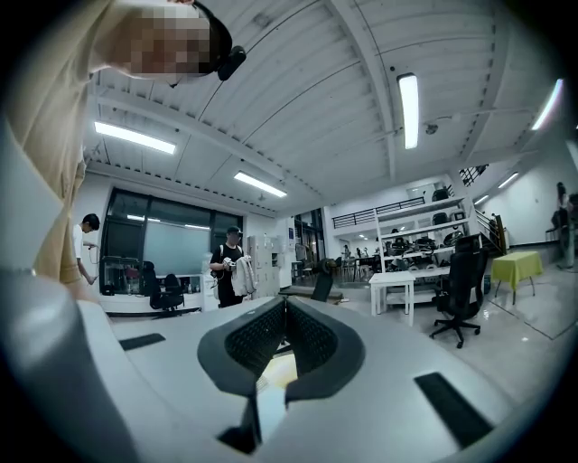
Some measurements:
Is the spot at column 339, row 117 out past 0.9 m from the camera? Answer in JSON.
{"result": true}
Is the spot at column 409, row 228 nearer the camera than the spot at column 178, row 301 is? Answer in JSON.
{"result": false}
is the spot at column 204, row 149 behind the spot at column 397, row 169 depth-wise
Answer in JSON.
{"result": false}
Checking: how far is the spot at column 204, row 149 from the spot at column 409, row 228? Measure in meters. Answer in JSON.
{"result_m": 9.76}
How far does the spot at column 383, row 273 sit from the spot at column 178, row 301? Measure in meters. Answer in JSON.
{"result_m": 3.80}
